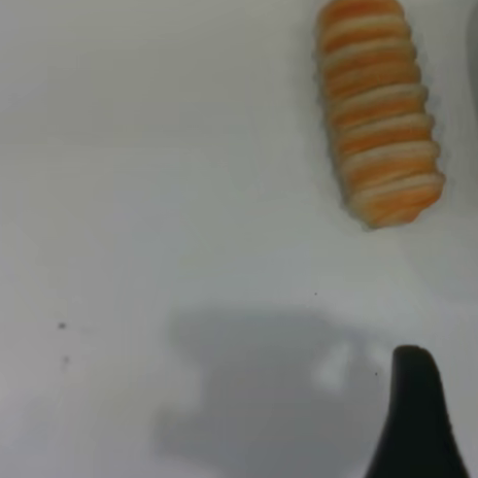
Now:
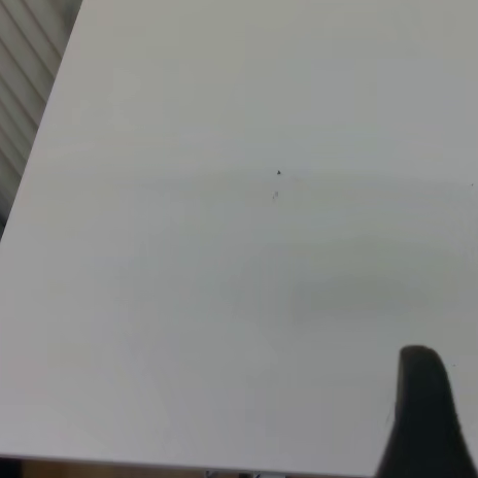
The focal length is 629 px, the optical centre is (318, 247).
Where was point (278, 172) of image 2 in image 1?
[60, 325]
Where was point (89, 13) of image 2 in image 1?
out of view
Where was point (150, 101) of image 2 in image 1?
out of view
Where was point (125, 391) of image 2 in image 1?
out of view
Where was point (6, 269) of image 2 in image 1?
out of view
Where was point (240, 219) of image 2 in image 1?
[23, 409]
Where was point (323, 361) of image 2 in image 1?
out of view
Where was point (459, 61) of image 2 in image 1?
[274, 103]
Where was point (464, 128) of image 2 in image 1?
[293, 211]
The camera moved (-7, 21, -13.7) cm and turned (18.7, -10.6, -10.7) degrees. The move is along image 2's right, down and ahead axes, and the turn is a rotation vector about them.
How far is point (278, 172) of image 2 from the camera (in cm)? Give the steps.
Same point in image 1: (60, 325)
Lens distortion: small
With the camera's turn undone = (60, 325) rotated by (-18.7, 10.6, 10.7) degrees = (143, 496)
Disparity in y = 496 - 172 = 324 px
Pixels from centre = 496 - 247 = 249 px
Depth = (focal length × move down - pixels from centre × move ahead) / disparity = (629 × 21 - 249 × (-13.7)) / 324 = (13209 - (-3411.3)) / 324 = 16620.3 / 324 = 51.3 cm
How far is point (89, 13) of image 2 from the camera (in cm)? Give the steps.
Same point in image 1: out of view, so can't triangulate
Depth ≈ 60.8 cm
